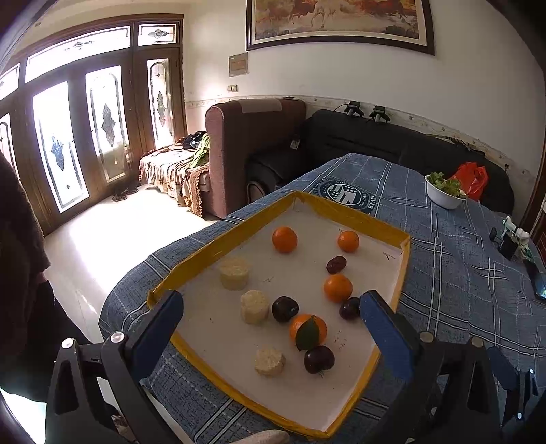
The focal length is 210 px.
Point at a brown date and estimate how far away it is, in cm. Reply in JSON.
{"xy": [336, 265], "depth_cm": 27.4}
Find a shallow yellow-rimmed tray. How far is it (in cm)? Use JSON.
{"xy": [205, 254], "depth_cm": 26.0}
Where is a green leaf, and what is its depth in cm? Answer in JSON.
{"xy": [308, 330], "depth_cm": 17.3}
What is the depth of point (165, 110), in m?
2.464
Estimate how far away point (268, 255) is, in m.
0.304
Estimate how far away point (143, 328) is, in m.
0.068
